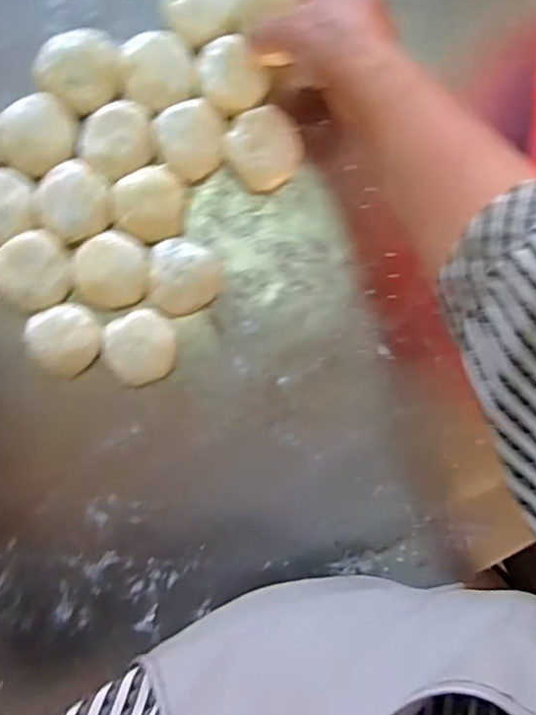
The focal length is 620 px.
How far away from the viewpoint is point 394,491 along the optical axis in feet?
1.635

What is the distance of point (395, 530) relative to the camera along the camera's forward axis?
499 mm

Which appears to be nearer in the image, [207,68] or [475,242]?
[475,242]

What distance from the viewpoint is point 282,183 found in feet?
1.578

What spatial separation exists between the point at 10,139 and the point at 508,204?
0.353 metres

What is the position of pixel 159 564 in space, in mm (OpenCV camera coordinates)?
(-84, 161, 484)

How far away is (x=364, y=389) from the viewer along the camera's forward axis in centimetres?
49.7

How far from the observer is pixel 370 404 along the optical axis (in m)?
0.497

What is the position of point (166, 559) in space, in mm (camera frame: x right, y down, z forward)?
(-79, 157, 484)

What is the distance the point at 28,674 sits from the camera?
476 mm

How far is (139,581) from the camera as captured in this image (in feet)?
1.585

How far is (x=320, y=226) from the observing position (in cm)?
49.4

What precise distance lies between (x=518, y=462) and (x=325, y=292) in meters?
0.222

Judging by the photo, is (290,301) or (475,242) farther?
(290,301)

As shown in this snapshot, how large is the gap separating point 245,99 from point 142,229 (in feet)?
0.414

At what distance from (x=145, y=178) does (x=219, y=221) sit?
0.065 meters

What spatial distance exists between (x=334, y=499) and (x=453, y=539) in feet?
0.345

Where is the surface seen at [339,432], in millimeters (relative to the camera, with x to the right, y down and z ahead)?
(58, 60, 497)

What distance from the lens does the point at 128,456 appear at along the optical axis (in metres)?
0.483

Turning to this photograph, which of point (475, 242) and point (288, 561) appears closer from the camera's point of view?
point (475, 242)

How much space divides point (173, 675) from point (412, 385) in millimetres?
282
